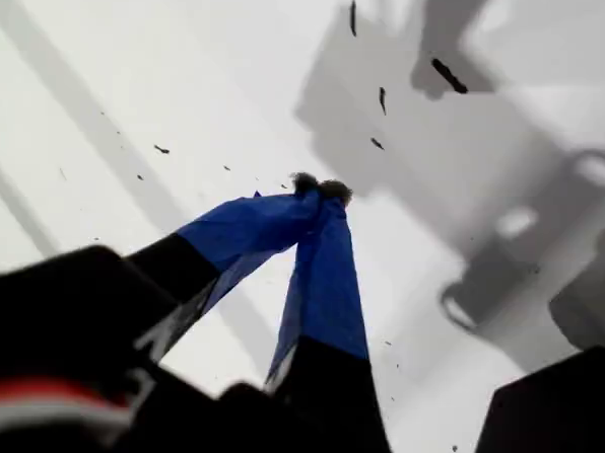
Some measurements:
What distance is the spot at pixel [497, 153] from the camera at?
roughly 6.5 in
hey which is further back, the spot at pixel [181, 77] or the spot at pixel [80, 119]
the spot at pixel [80, 119]
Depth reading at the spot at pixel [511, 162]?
roughly 6.5 in
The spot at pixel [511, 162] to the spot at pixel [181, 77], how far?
roughly 5.7 in
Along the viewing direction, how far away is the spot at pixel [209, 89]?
roughly 8.6 in
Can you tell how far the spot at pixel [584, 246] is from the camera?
roughly 6.5 in
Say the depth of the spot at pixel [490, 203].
roughly 6.9 in
